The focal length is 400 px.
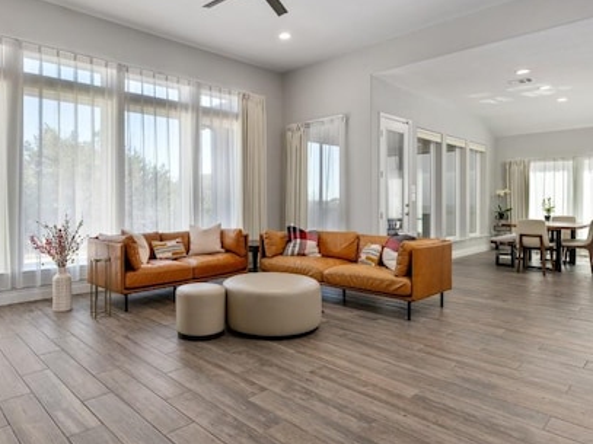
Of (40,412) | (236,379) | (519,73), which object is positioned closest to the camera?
(40,412)

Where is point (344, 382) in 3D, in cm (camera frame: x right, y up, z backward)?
(28, -101, -267)

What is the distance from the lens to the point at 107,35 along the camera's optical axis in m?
4.73

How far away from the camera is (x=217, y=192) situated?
19.8 feet

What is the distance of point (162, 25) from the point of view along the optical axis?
16.3ft

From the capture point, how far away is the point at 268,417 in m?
2.19

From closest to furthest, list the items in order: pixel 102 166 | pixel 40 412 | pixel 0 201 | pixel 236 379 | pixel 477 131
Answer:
1. pixel 40 412
2. pixel 236 379
3. pixel 0 201
4. pixel 102 166
5. pixel 477 131

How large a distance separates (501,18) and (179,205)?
462cm

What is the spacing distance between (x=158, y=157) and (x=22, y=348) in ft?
9.78

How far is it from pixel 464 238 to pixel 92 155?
25.3 feet

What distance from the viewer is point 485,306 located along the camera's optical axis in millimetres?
4767

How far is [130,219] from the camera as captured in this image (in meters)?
4.99

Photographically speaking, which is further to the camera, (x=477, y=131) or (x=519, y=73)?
(x=477, y=131)

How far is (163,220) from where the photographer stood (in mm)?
5361

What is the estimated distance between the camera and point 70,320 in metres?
3.67

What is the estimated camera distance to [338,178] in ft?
21.3

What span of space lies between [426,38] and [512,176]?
649 cm

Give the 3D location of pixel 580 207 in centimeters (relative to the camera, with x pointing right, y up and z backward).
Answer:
(635, 38, -1007)

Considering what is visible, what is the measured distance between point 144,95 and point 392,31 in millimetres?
3464

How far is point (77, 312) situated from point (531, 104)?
9.00 meters

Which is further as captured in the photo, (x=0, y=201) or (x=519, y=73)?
(x=519, y=73)

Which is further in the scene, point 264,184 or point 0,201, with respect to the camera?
point 264,184

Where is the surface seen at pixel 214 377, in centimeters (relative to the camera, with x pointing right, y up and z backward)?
(-55, -101, -263)
